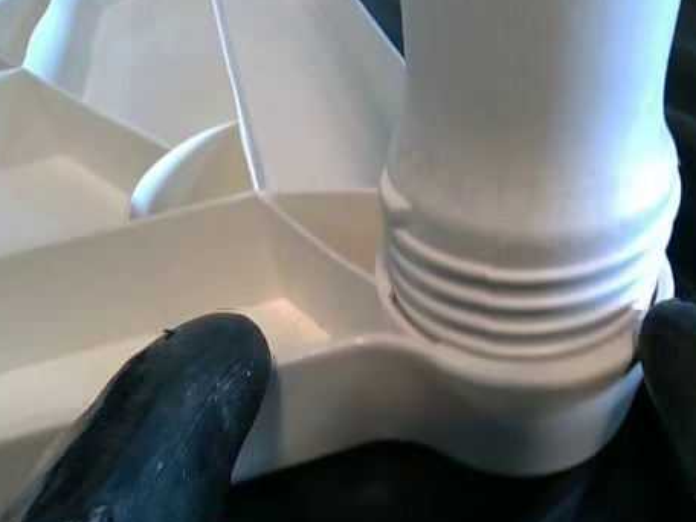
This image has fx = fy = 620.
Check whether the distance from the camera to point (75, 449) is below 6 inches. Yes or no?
Yes.

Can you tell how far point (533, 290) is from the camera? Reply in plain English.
About 3.3 inches.

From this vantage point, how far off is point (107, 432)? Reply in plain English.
That's 2.6 inches.

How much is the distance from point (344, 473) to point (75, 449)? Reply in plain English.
Just about 2.2 inches.

